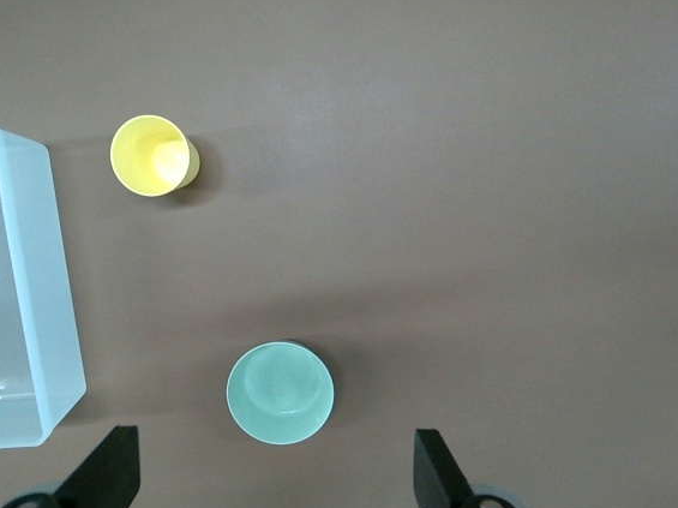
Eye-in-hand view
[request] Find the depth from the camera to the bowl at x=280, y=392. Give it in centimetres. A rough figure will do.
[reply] It's roughly 57 centimetres from the lens.
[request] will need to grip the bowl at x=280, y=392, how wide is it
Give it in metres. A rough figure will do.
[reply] 0.13 metres wide.
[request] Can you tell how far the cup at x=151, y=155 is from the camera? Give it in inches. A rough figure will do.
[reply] Close to 21 inches.
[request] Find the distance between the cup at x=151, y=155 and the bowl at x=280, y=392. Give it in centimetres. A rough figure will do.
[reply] They're about 32 centimetres apart.
